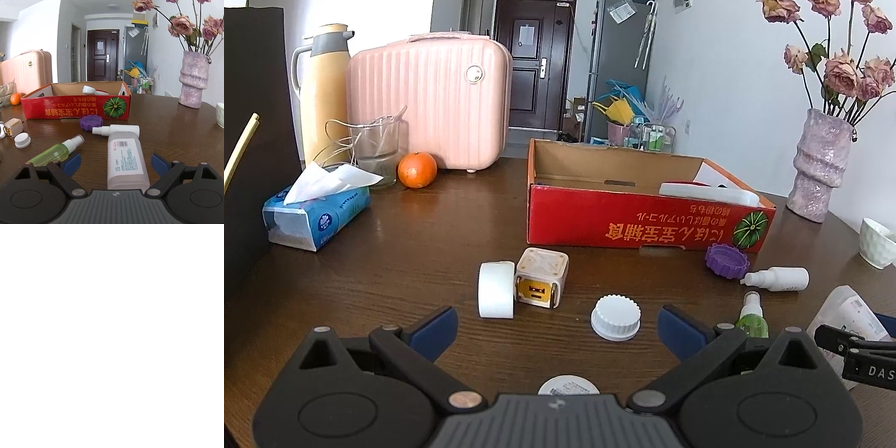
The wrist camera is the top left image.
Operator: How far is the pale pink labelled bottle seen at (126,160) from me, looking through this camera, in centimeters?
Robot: I'd say 12.1 cm.
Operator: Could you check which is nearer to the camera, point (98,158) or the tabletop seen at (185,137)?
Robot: Point (98,158) is closer to the camera.
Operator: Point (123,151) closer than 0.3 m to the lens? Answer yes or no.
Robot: yes
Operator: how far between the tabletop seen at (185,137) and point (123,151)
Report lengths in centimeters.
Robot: I get 21.3 cm.
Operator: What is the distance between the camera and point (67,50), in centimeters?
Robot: Roughly 299.7 cm.
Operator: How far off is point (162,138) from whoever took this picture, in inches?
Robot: 10.5 in, roughly.
